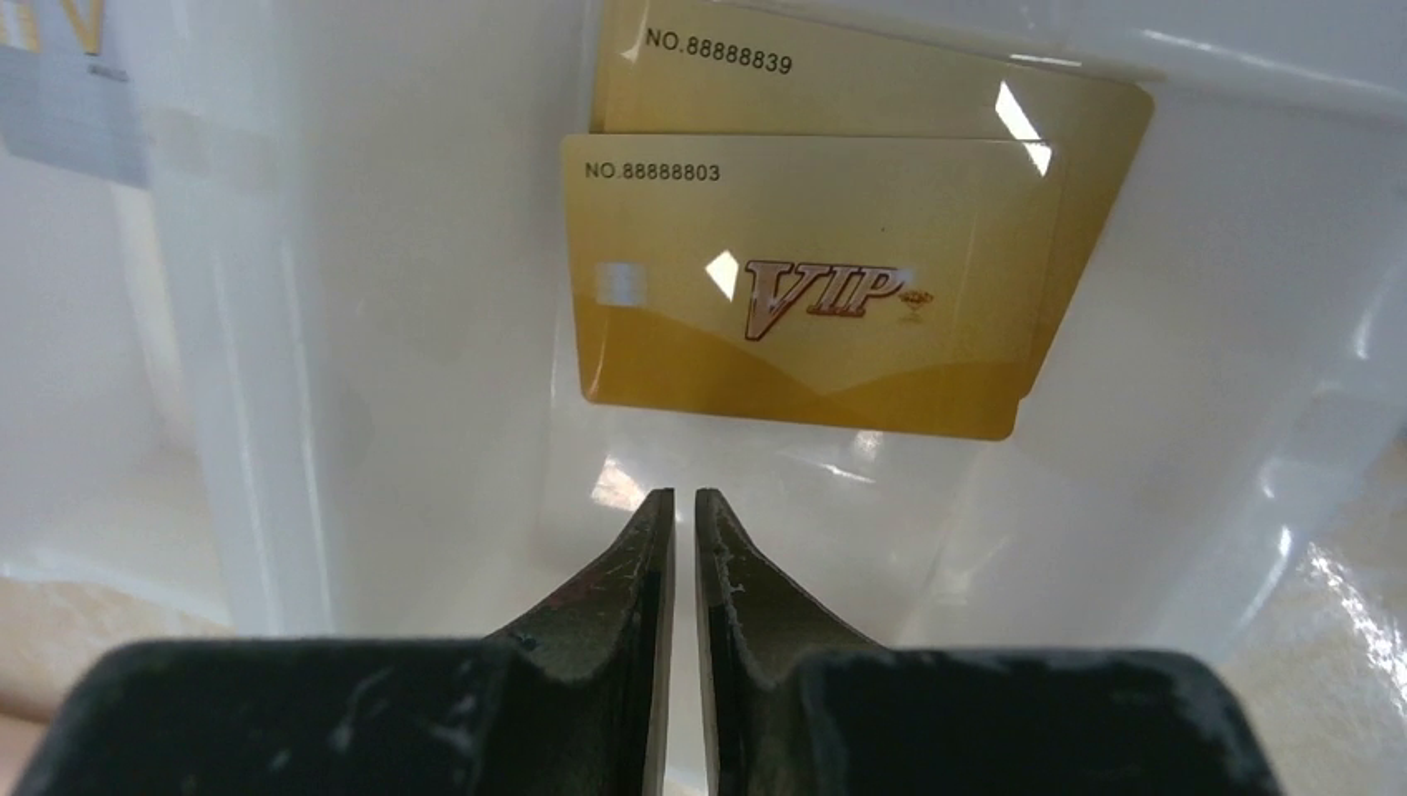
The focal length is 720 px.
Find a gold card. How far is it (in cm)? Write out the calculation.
Position in the image: (808, 272)
Opposite edges: (571, 271), (1041, 292)
Size in pixels = sqrt((1041 - 571)**2 + (292 - 271)**2) = 470 px
Real size ~ 7.8 cm
Distance = focal length * real size / size in pixels = 720 * 7.8 / 470 = 11.9 cm
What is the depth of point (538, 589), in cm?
20.1
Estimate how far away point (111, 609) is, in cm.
26.4
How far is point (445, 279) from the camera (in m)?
0.113
